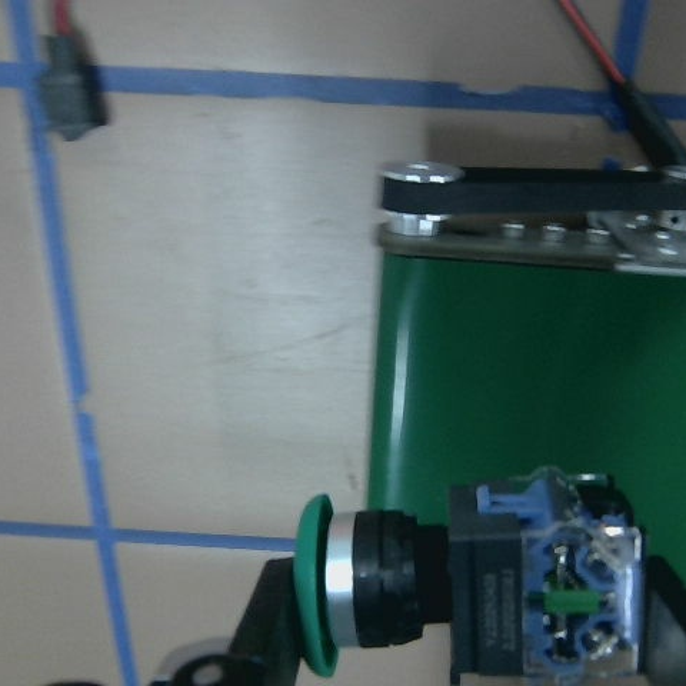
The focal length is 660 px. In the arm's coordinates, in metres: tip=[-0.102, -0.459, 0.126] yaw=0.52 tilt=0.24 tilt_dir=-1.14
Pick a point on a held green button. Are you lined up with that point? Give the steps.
Held green button: at (478, 592)
Spot straight below the gripper: (461, 583)
Gap right in the picture ≈ 0.002 m
Gap up in the picture ≈ 0.018 m
Picture right, in the arm's axes = (cos(yaw), sin(yaw)) = (cos(0.52), sin(0.52)) = (0.868, 0.497)
Picture up, in the arm's axes = (-sin(yaw), cos(yaw)) = (-0.497, 0.868)
Move = gap right × picture right + gap up × picture up = 0.002 × (0.868, 0.497) + 0.018 × (-0.497, 0.868) = (-0.007, 0.017) m
Goal = tip + move = (-0.102, -0.459) + (-0.007, 0.017) = (-0.109, -0.442) m
Length of the move = √((-0.007)² + 0.017²) = 0.018 m
Lined up (within 0.02 m)? 0.018 < 0.02, so yes
